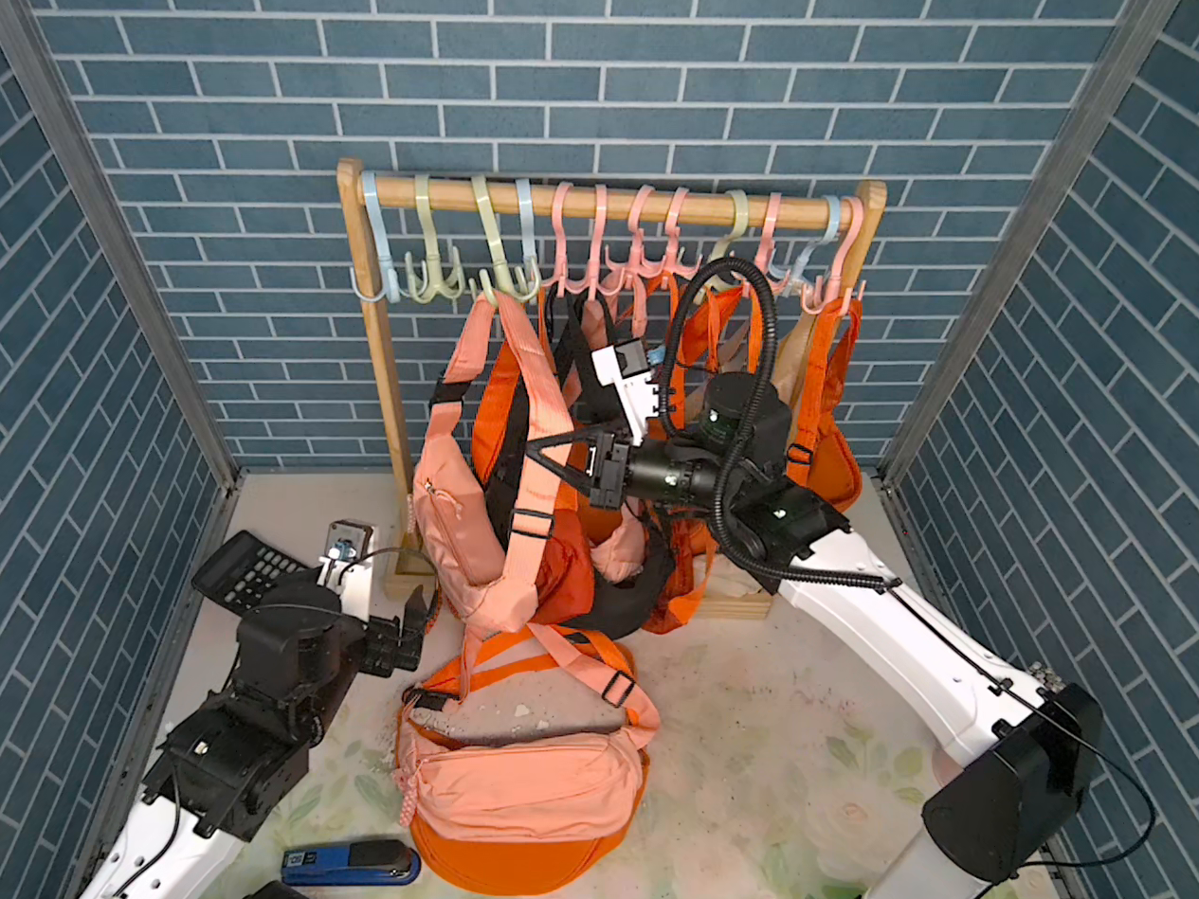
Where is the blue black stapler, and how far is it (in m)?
(300, 862), 0.788 m
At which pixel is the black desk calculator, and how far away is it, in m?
(248, 573), 1.062 m
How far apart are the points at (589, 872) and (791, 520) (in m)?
0.499
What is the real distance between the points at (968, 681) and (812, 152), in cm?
69.2
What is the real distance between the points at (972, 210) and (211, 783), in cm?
108.9
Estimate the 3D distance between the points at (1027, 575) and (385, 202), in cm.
93.6
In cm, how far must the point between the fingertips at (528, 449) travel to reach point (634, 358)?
13.3
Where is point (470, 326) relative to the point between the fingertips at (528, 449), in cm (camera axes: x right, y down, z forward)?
-6.1, -13.7, 6.5
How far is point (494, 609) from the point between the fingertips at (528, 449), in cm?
18.6
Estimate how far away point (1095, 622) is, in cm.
82.7
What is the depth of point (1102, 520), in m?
0.811
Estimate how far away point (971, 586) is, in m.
1.068
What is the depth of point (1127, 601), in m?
0.779
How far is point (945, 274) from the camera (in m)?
0.989
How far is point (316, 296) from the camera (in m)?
1.000
